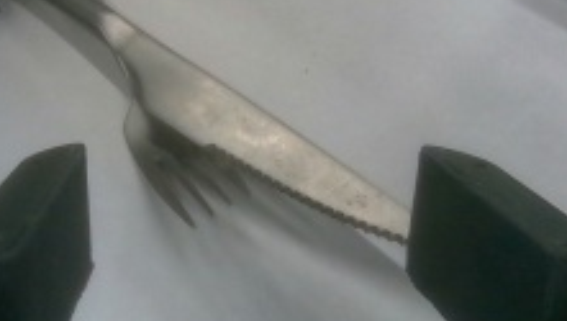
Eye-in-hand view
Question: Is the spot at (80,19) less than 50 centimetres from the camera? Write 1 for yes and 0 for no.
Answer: 1

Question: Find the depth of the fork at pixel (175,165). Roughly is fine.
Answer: About 17 centimetres

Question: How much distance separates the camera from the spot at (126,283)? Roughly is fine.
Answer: About 15 centimetres

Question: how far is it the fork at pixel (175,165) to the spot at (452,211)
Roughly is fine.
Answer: About 10 centimetres

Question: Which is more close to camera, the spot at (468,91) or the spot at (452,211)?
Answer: The spot at (452,211)

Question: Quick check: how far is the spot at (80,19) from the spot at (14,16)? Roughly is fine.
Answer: About 3 centimetres

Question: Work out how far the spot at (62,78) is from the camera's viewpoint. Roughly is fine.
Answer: About 18 centimetres

